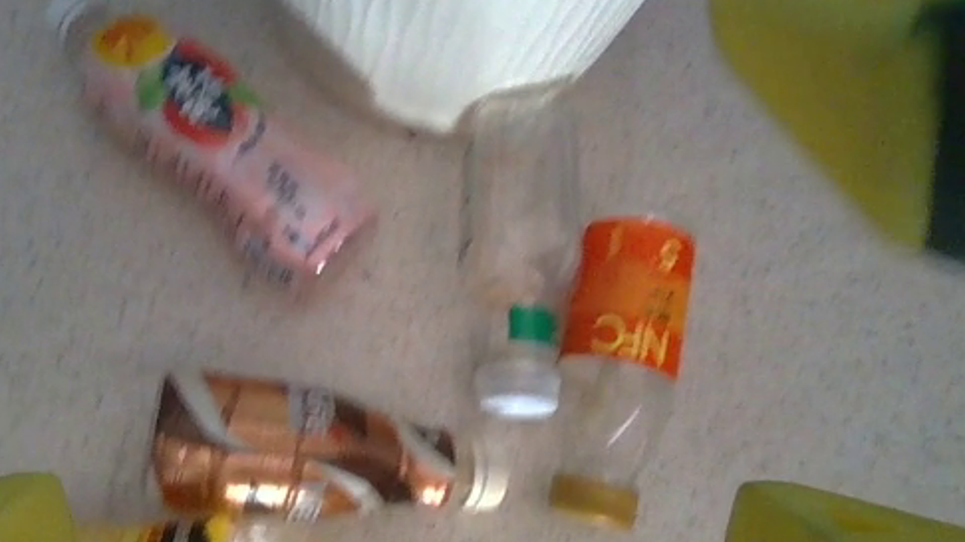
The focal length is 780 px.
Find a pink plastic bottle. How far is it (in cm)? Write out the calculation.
Location: (290, 205)
Endpoints: (161, 164), (238, 82)
Span in the image = sqrt((238 - 161)**2 + (164 - 82)**2) = 112 px
Real span ~ 5.7 cm
Depth = focal length * real span / span in the image = 780 * 5.7 / 112 = 39.7 cm
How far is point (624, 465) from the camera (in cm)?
37.1
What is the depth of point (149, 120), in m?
0.379
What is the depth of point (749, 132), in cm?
50.2
